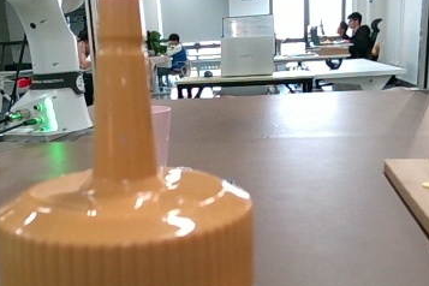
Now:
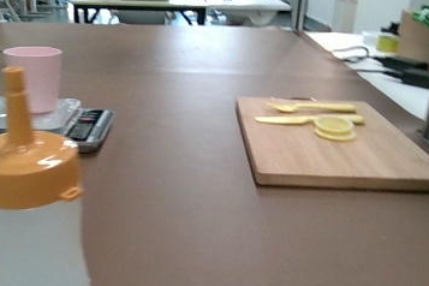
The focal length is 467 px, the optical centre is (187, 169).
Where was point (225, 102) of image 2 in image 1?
[368, 167]
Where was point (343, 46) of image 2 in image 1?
out of view
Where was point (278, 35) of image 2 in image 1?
[405, 95]
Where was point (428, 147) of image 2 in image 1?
out of view
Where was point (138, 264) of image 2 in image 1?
out of view
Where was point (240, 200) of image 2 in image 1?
out of view
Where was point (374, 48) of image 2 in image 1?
out of view
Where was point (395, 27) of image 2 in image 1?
out of view
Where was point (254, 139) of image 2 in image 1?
out of view
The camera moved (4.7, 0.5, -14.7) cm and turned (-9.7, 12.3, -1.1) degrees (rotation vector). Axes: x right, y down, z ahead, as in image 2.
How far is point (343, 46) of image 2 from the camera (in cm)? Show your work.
Same point in image 1: out of view, so can't triangulate
Depth ≈ 148.6 cm
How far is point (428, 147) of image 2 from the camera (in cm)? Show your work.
Same point in image 1: out of view, so can't triangulate
Depth ≈ 68.2 cm
